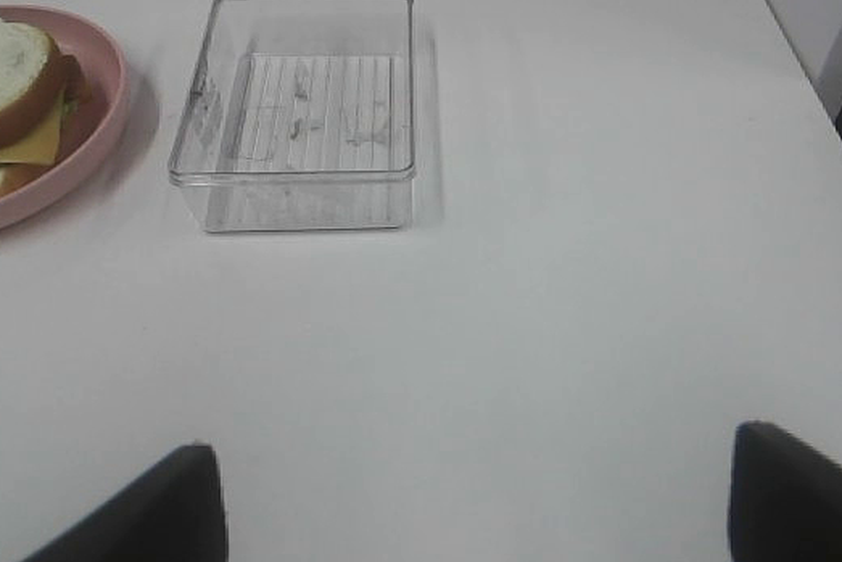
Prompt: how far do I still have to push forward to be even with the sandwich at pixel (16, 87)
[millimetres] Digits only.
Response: 376

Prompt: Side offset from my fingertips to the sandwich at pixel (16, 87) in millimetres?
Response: 248 to the left

